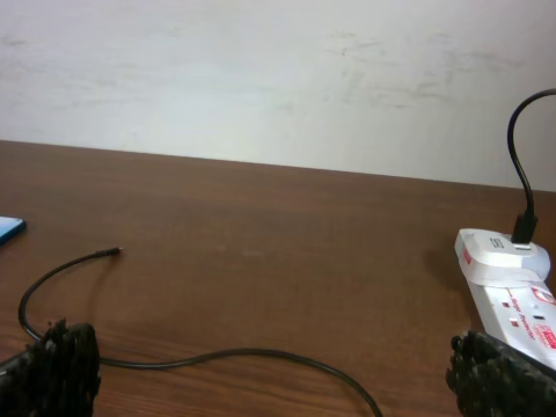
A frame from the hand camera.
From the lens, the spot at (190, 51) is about 571 mm away.
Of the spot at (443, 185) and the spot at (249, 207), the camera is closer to the spot at (249, 207).
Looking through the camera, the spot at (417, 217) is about 501 mm away.
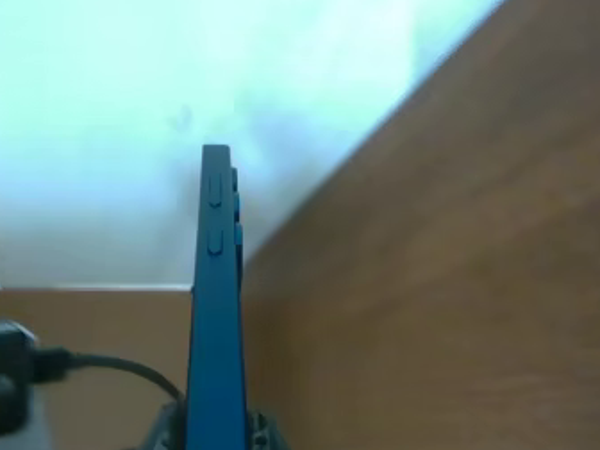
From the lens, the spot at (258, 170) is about 592 mm away.
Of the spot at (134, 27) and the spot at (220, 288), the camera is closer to the spot at (220, 288).
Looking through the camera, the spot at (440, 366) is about 421 mm away.
